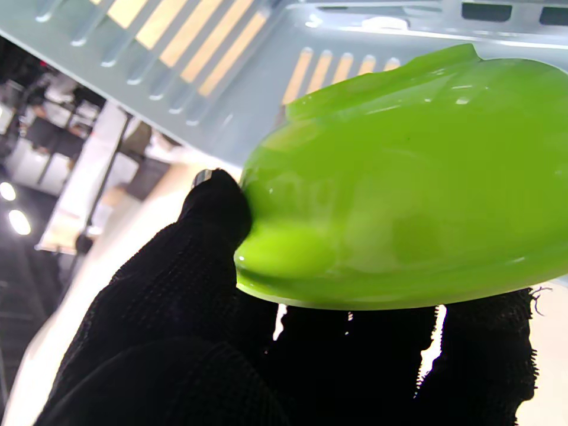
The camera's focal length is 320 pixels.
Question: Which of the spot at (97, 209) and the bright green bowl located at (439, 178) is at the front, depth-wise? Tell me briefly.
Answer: The bright green bowl located at (439, 178) is nearer the lens.

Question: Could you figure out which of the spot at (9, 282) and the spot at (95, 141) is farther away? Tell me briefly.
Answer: The spot at (9, 282) sits farther back.

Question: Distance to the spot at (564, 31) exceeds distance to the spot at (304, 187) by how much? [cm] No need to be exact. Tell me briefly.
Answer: Around 10 cm deeper.

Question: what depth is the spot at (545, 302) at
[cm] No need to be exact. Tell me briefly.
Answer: Roughly 30 cm from the viewpoint.

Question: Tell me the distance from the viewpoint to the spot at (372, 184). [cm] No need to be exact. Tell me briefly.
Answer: Roughly 9 cm from the viewpoint.

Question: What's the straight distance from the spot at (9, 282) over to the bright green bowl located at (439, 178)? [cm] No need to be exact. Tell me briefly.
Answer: Straight line: 501 cm.

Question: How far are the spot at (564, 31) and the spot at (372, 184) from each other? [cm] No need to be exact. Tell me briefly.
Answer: Roughly 21 cm in a straight line.

